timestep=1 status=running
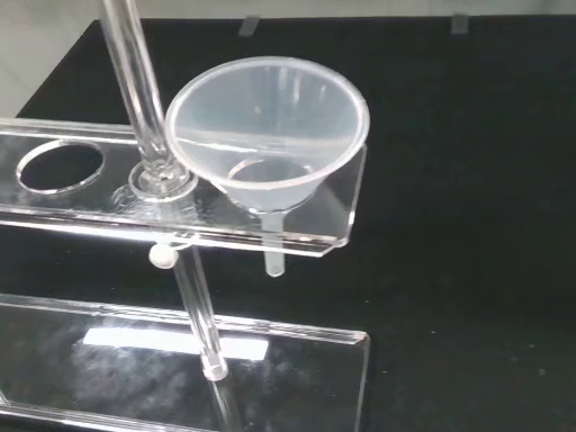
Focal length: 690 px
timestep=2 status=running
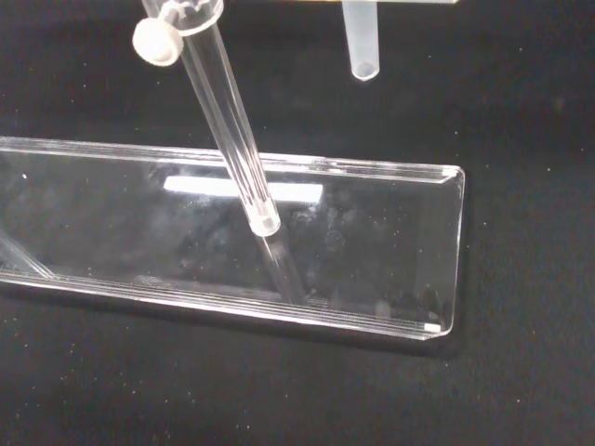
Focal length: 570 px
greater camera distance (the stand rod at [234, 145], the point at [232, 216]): point at [232, 216]
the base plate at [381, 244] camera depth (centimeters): 28.8
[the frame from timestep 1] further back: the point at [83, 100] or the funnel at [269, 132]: point at [83, 100]
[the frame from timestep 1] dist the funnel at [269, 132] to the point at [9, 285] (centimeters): 31.7
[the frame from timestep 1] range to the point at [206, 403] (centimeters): 44.8
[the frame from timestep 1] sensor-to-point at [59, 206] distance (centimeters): 33.0
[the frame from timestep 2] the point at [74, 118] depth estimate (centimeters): 38.1
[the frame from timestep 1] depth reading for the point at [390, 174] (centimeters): 61.1
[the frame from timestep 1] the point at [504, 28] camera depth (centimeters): 78.3
